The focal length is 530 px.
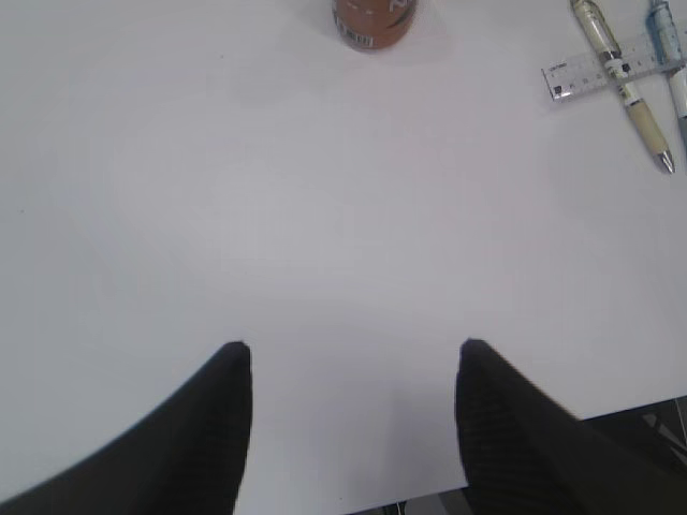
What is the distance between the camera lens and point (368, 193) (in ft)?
1.202

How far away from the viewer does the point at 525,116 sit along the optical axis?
37.1 centimetres

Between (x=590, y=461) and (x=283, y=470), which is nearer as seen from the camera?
(x=590, y=461)

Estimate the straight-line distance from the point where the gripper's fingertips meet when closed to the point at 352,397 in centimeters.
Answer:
24.5

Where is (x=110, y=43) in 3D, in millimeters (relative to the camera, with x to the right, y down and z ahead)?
(-166, -139, 377)

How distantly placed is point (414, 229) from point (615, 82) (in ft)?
0.563

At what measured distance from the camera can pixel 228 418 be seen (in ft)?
0.326

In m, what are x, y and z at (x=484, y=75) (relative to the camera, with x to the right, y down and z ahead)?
(0.099, -0.116, 0.374)

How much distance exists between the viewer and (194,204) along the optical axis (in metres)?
0.366

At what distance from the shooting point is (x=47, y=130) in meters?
0.370

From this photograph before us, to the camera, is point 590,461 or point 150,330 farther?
point 150,330

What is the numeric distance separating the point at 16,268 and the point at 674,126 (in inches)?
18.24

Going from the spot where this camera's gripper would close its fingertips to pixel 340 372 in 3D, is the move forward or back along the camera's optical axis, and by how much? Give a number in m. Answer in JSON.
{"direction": "forward", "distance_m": 0.235}

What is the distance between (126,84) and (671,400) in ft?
1.434

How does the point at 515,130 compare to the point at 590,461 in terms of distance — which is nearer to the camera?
the point at 590,461

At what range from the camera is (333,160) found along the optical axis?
36.9 cm

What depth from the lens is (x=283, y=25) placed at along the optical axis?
378mm

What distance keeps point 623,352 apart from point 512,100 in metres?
0.187

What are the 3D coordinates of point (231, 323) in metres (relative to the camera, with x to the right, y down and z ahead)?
(-0.077, 0.057, 0.358)

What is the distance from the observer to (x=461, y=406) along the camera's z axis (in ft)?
0.373

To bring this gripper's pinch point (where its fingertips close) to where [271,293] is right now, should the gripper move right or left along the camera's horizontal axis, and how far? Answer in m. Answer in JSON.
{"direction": "left", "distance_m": 0.052}

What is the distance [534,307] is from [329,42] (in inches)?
9.19

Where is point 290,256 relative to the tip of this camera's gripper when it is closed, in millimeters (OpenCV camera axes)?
(-39, -20, 242)

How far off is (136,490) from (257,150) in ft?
1.048

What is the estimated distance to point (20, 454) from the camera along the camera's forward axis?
1.151ft
